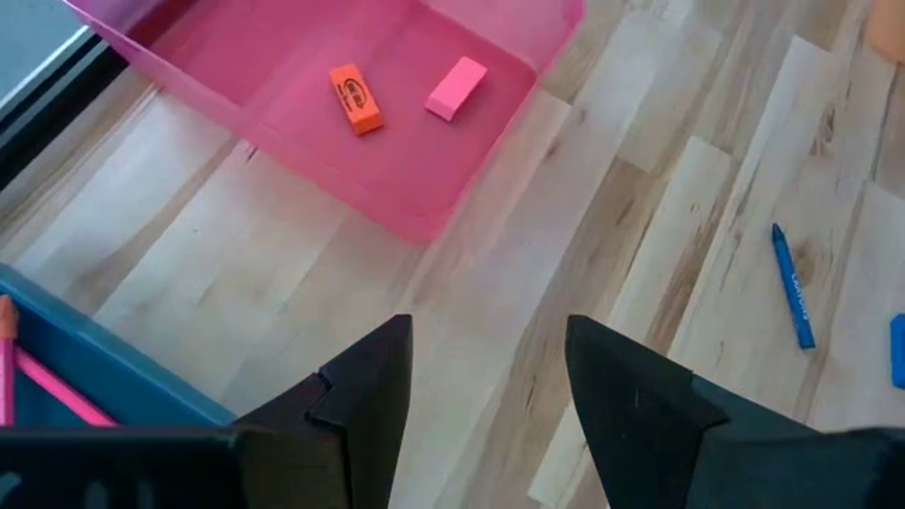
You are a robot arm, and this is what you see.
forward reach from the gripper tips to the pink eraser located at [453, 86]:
25.0 centimeters
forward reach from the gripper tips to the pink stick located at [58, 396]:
10.7 centimeters
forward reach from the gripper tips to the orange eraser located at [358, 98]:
23.6 centimeters
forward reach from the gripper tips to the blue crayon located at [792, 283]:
19.4 centimeters
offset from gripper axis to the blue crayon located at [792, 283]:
right: 22.2 centimeters, down: 6.8 centimeters
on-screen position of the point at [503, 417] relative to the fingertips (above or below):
below
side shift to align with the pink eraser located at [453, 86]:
left: 1.3 centimeters
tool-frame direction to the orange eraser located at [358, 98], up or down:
up
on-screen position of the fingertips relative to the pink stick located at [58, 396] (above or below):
above
